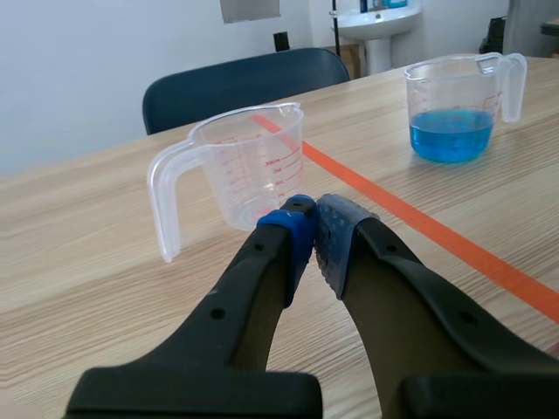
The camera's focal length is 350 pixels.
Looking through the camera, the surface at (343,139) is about 448 mm away.
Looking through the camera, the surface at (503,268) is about 215 mm away.
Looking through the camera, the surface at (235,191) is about 262 mm away.
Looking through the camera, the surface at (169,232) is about 259 mm away.
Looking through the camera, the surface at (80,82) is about 1391 mm away.
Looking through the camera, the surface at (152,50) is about 1491 mm away.
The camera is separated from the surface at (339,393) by 164 mm.
